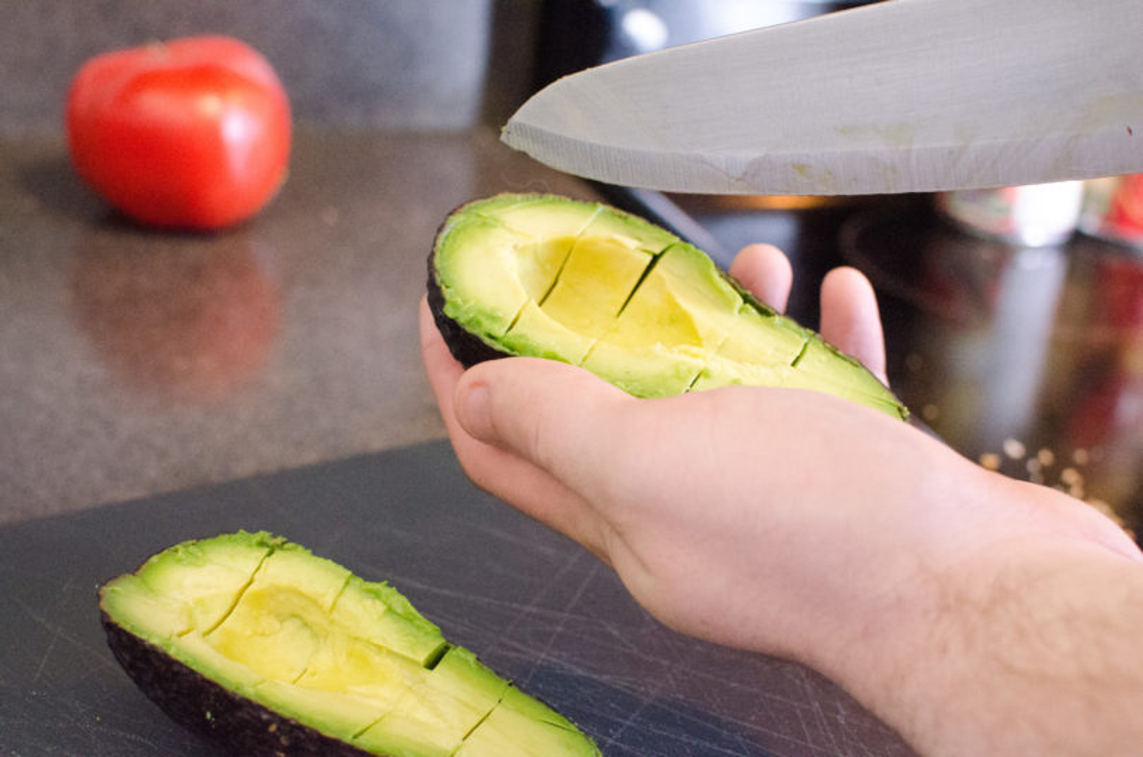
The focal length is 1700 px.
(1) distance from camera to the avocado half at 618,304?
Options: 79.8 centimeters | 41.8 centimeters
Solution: 41.8 centimeters
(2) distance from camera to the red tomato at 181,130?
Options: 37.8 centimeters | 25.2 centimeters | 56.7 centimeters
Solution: 56.7 centimeters
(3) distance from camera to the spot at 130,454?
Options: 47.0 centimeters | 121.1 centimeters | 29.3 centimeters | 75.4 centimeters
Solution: 47.0 centimeters
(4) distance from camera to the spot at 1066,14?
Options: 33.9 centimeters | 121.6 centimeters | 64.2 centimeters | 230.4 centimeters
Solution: 33.9 centimeters
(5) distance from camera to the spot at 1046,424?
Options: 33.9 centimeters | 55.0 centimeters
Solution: 55.0 centimeters
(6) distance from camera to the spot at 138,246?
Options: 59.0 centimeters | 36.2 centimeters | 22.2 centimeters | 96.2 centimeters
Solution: 59.0 centimeters
